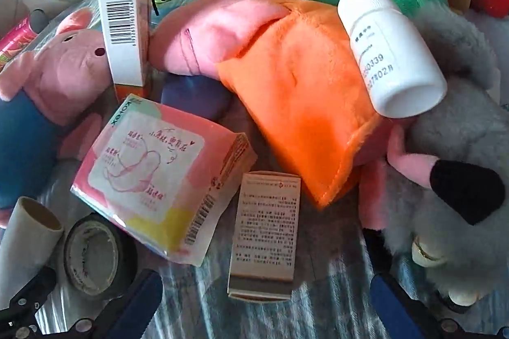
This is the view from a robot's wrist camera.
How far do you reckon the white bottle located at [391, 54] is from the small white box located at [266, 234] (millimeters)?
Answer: Just about 89 millimeters.
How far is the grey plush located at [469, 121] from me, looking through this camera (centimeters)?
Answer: About 7.1 centimeters.
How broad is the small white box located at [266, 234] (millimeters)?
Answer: Something like 29 millimeters.
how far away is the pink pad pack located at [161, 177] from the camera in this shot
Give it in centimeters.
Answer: About 10.9 centimeters.
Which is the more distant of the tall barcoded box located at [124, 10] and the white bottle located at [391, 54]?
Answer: The tall barcoded box is the more distant one.
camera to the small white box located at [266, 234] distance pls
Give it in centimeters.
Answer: That's 11.4 centimeters.
